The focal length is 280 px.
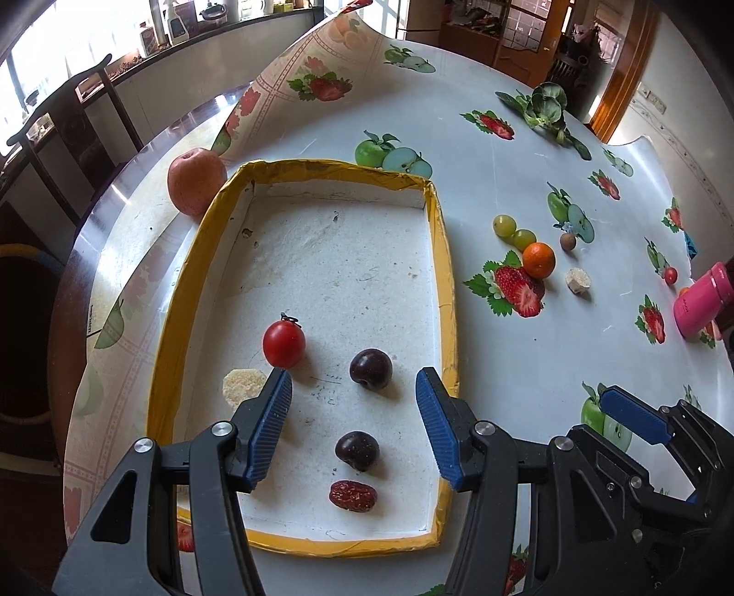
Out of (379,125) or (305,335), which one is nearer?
(305,335)

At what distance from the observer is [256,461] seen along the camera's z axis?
7.0 cm

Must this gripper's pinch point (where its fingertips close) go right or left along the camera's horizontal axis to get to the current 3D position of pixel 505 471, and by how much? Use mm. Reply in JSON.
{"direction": "right", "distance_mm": 40}

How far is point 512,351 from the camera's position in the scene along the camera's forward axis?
211mm

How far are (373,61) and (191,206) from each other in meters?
0.373

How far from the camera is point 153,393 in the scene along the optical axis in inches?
5.57

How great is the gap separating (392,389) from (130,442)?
0.220 meters

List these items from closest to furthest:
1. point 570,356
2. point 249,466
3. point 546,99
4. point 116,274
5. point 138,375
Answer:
point 249,466 → point 138,375 → point 570,356 → point 116,274 → point 546,99

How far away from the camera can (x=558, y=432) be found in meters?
0.172

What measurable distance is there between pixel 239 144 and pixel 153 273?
0.196 meters

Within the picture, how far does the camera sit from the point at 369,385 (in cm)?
18.1

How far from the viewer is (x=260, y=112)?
30.3 cm

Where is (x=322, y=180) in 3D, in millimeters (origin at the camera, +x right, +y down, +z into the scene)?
(-30, -117, 256)

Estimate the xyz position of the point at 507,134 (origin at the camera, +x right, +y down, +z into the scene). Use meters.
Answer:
(0.229, -0.248, 0.320)

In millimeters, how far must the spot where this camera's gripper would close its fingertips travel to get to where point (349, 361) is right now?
72

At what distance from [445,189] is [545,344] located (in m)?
0.196

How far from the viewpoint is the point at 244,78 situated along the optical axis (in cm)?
99.2

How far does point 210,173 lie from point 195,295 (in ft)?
0.450

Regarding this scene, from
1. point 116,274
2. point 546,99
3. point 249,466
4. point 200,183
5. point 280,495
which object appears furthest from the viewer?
point 546,99

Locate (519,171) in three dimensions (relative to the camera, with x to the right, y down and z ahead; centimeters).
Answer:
(22.1, -17.2, 29.9)

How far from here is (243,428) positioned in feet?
0.256

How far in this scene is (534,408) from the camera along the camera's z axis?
186mm

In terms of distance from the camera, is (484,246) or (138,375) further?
(484,246)

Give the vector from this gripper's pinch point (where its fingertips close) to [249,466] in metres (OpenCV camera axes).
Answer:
(-0.029, 0.012, -0.064)

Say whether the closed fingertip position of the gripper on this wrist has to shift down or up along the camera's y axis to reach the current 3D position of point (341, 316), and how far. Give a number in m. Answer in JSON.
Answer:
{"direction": "up", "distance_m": 0.023}

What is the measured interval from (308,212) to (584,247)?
1.126 feet

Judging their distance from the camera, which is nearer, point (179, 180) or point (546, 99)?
point (179, 180)
